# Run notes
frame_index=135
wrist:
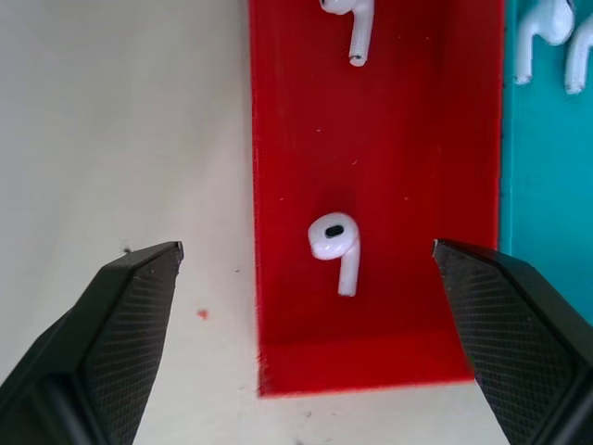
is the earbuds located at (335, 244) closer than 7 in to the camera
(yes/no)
yes

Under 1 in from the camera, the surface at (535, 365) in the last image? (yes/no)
no

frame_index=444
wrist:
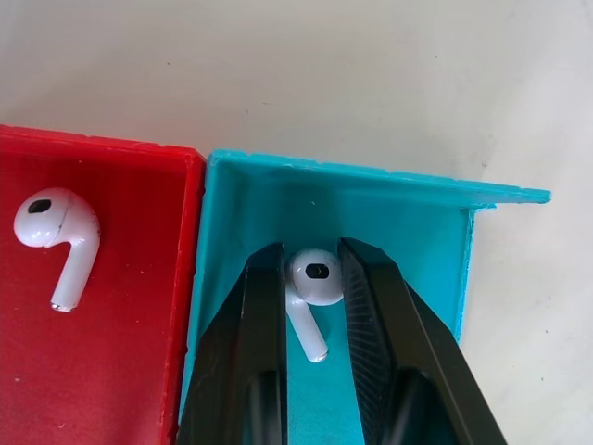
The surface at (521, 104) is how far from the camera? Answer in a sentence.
The camera sees the surface at (521, 104) at a depth of 4 in.

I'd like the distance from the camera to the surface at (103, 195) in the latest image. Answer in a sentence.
The camera's distance to the surface at (103, 195) in the latest image comes out to 4 in.

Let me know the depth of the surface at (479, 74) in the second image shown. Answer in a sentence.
The surface at (479, 74) in the second image shown appears at a camera distance of 4 in.

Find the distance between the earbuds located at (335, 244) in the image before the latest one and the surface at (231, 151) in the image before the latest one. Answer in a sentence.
As the crow flies, the earbuds located at (335, 244) in the image before the latest one to the surface at (231, 151) in the image before the latest one is 2 in.

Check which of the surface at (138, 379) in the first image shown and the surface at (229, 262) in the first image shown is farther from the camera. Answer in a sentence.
Comparing the surface at (138, 379) in the first image shown with the surface at (229, 262) in the first image shown, the object at greater depth is the surface at (229, 262) in the first image shown.

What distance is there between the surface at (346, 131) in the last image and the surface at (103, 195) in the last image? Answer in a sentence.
The Euclidean distance from the surface at (346, 131) in the last image to the surface at (103, 195) in the last image measures 3 in.

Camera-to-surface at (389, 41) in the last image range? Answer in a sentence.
In camera coordinates, the surface at (389, 41) in the last image has a depth of 4 in.

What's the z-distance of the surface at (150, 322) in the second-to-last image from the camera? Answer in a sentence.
The camera sees the surface at (150, 322) in the second-to-last image at a depth of 3 in.

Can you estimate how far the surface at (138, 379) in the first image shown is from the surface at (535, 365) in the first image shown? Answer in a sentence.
A string stretched from the surface at (535, 365) in the first image shown to the surface at (138, 379) in the first image shown would measure 3 in.

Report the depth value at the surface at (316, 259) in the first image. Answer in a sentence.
The depth at the surface at (316, 259) in the first image is 6 in.

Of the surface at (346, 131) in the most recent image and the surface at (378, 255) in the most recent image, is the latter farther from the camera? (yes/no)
no

